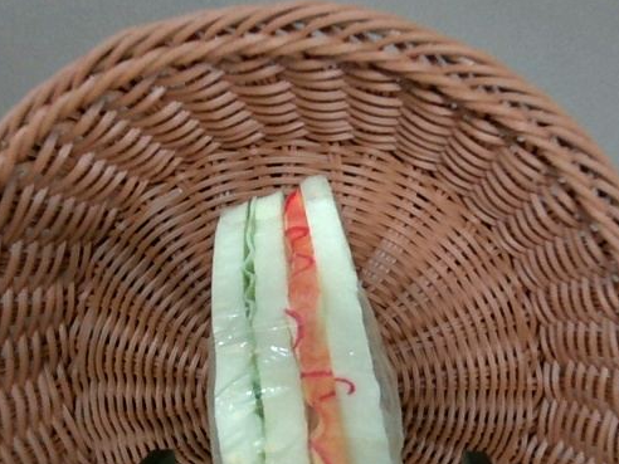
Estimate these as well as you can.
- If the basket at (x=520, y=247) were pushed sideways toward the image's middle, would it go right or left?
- Left.
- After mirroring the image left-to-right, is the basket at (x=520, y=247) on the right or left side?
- Left.
